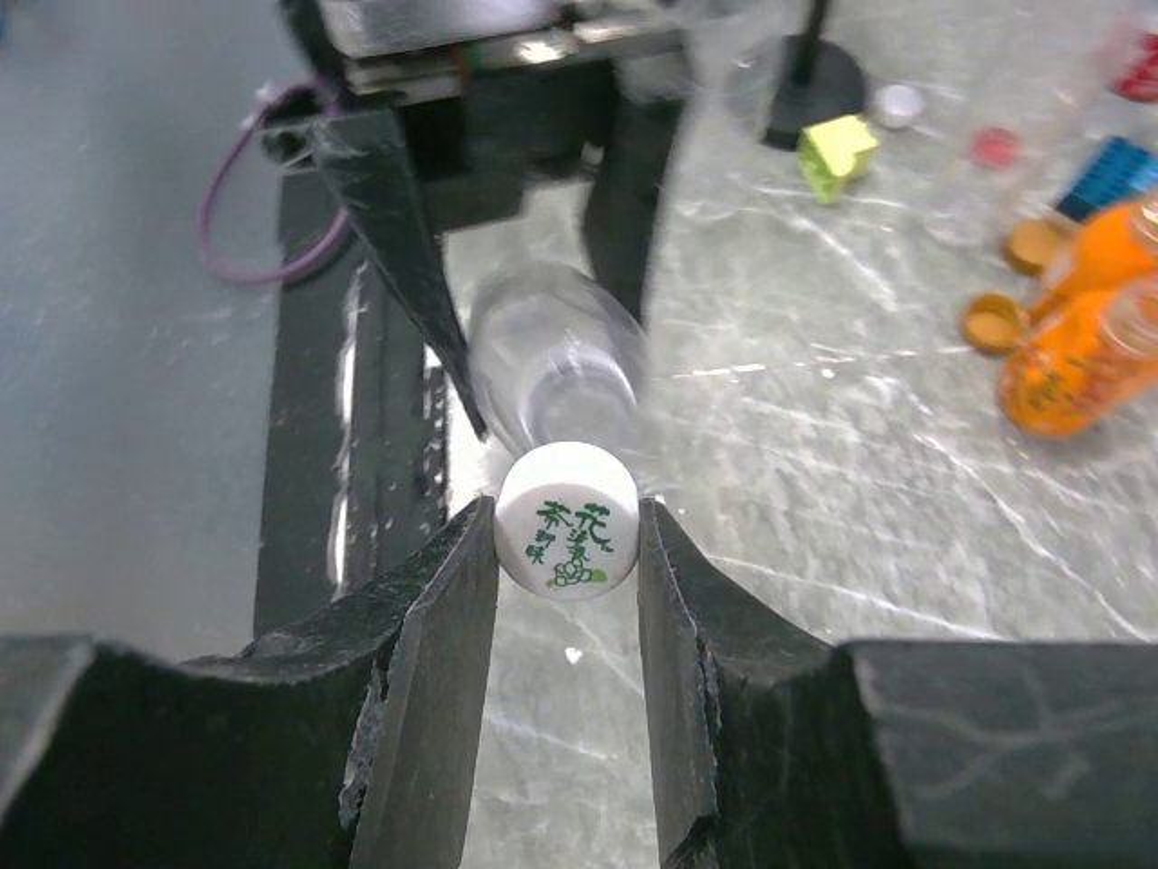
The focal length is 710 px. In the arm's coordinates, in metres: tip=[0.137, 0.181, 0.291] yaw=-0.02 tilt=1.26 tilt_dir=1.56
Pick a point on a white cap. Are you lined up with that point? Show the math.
White cap: at (569, 498)
Going straight down, the gripper lands at: (566, 519)
Gap right in the image: about 0.002 m
Gap up in the image: about 0.000 m
Image right, in the arm's axes = (cos(yaw), sin(yaw)) = (cos(-0.02), sin(-0.02)) = (1.000, -0.020)
Image up, in the arm's axes = (-sin(yaw), cos(yaw)) = (0.020, 1.000)
Move = gap right * image right + gap up * image up = 0.002 * (1.000, -0.020) + 0.000 * (0.020, 1.000) = (0.002, 0.000) m
Goal = tip + move = (0.137, 0.181) + (0.002, 0.000) = (0.139, 0.181) m
Length of the move = sqrt(0.002^2 + 0.000^2) = 0.002 m
Lined up (within 0.02 m)? 0.002 < 0.02, so yes
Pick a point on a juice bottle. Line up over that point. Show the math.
Juice bottle: at (1091, 357)
Going straight down, the gripper lands at: (566, 519)
Gap right in the image: about 0.262 m
Gap up in the image: about 0.139 m
Image right, in the arm's axes = (cos(yaw), sin(yaw)) = (cos(-0.02), sin(-0.02)) = (1.000, -0.020)
Image up, in the arm's axes = (-sin(yaw), cos(yaw)) = (0.020, 1.000)
Move = gap right * image right + gap up * image up = 0.262 * (1.000, -0.020) + 0.139 * (0.020, 1.000) = (0.265, 0.134) m
Goal = tip + move = (0.137, 0.181) + (0.265, 0.134) = (0.402, 0.315) m
Length of the move = sqrt(0.265^2 + 0.134^2) = 0.297 m
Lined up to begin with (within 0.02 m)? 0.297 >= 0.02, so no
